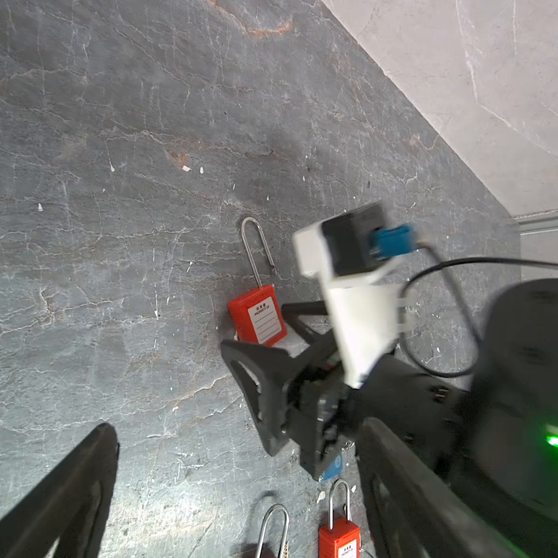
- Does the extended centerline of the gripper come within 0.033 m of the padlock shackle at (250, 219)?
- yes
- Estimate the left/right move needed to align the gripper with the red padlock at (253, 308).
- Close to 0.015 m right.
- If we only count the gripper's forward direction, how far is the red padlock at (253, 308) from the fingertips?
- About 0.155 m.
- Could you estimate how far the padlock shackle at (250, 219) is from the camera?
- I'd say 0.290 m.
